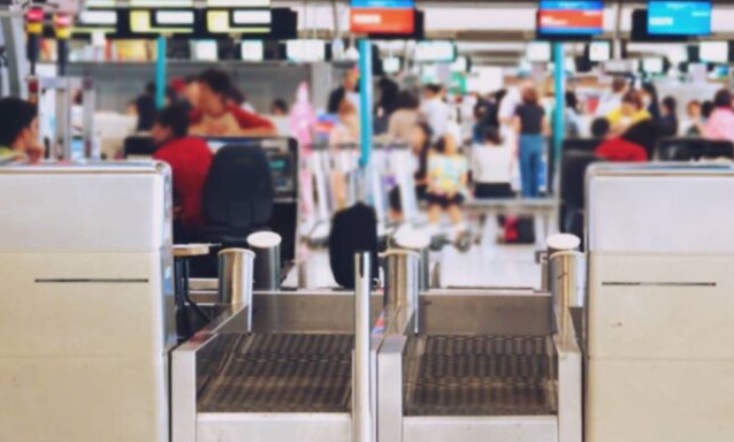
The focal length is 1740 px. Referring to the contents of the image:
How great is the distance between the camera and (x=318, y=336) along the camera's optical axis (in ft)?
29.5

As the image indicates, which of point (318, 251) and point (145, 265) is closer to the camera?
point (145, 265)

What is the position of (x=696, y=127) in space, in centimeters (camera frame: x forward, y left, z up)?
(2650, -505, 144)

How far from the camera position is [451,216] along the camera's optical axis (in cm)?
2161

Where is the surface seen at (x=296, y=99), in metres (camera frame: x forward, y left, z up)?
(32.28, 1.31, 2.26)

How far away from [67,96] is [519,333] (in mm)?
9276

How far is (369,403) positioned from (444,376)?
2.90 ft

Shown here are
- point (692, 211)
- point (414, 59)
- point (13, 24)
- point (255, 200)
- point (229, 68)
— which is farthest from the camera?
point (229, 68)

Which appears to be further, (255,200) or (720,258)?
(255,200)

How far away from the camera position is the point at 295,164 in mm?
15544

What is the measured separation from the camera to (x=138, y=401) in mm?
7182

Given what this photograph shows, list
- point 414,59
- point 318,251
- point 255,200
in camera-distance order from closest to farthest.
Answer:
1. point 255,200
2. point 318,251
3. point 414,59

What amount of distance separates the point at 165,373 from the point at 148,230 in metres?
0.61

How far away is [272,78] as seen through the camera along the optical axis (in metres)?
33.1

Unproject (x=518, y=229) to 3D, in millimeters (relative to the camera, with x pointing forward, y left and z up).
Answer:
(21288, -1858, -106)

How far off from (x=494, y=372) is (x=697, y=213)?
142cm

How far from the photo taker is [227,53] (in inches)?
767

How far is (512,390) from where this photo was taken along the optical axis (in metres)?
7.66

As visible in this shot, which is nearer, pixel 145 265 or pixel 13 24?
pixel 145 265

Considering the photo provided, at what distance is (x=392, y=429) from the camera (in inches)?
284

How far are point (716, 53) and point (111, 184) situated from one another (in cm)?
1626

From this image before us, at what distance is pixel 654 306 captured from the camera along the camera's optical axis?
23.1ft

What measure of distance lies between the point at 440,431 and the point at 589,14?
11.6 m
